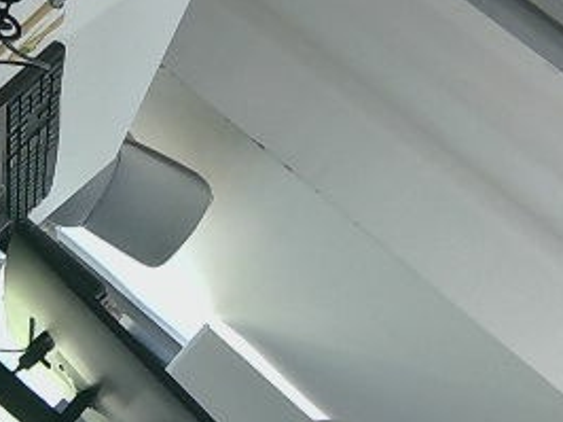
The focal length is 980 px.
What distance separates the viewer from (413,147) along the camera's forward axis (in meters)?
2.555

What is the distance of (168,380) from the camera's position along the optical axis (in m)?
0.995

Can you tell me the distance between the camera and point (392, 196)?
2.465m

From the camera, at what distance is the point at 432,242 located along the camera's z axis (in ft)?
7.998

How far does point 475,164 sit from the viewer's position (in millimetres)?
2553

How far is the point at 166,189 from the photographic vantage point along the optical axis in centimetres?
235.5

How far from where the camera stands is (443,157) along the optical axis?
2.571m

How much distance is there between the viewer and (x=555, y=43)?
1.454 ft

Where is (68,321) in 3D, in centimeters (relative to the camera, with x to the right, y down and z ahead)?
(-23.4, 12.2, 107.5)

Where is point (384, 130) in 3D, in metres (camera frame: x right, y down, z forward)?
(0.257, -0.205, 2.551)

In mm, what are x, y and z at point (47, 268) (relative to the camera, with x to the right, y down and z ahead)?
(-244, 61, 1013)

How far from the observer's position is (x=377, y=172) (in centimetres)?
248.5
